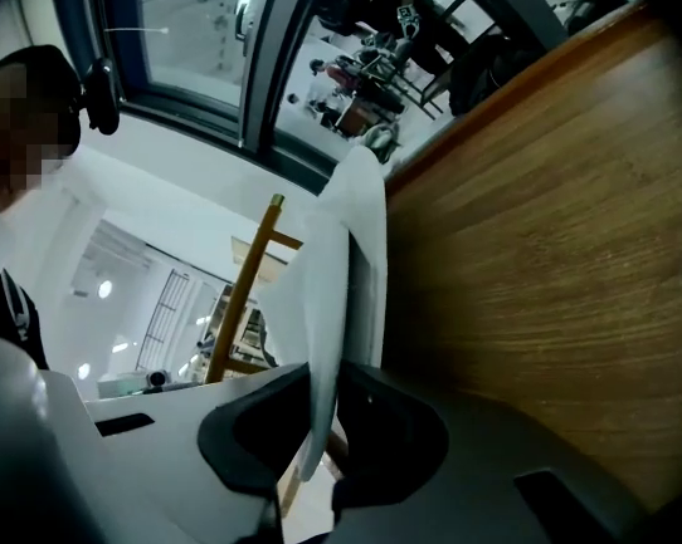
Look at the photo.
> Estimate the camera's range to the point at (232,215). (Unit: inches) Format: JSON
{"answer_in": 26.0}
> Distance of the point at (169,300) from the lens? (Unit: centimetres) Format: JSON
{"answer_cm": 478.6}
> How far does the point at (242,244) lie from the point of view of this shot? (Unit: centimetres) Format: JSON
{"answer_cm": 95.8}
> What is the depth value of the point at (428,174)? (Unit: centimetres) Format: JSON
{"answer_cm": 16.8}
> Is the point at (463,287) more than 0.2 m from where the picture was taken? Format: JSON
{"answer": false}
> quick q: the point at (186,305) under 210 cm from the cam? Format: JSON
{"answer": false}
